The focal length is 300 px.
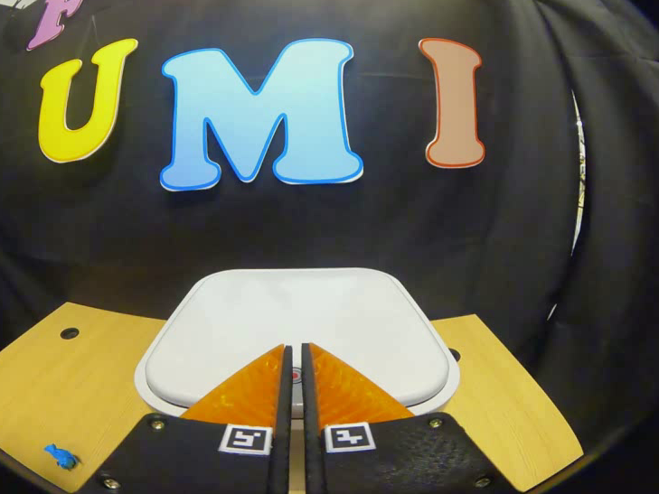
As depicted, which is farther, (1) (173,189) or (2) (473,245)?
(2) (473,245)

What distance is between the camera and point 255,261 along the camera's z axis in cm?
52.3

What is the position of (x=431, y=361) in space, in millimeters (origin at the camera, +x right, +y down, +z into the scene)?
(62, 78, 153)

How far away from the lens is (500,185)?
0.529 m

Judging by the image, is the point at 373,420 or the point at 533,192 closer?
the point at 373,420

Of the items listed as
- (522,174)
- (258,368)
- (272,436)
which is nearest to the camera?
(272,436)

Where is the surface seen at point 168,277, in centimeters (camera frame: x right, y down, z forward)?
(-32.9, 7.9, 53.2)

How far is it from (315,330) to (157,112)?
489mm

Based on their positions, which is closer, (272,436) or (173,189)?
(272,436)

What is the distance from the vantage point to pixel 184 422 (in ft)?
0.218

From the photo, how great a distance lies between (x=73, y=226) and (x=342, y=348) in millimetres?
656

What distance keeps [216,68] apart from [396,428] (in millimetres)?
541

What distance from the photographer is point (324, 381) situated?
11.6 centimetres

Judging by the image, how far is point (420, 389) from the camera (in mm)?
130

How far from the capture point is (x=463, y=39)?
392 millimetres

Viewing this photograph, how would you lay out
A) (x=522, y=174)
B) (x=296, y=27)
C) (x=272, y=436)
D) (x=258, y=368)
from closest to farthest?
(x=272, y=436) → (x=258, y=368) → (x=296, y=27) → (x=522, y=174)

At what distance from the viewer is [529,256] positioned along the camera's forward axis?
55.8 centimetres

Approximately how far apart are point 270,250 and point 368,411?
1.463 feet

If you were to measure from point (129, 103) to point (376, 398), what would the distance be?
0.604 meters

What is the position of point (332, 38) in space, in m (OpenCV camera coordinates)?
(0.019, -0.404, 0.376)

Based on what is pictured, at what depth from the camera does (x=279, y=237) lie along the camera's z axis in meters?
0.505

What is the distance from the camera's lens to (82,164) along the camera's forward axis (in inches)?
16.05

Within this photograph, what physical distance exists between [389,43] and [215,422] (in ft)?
1.929
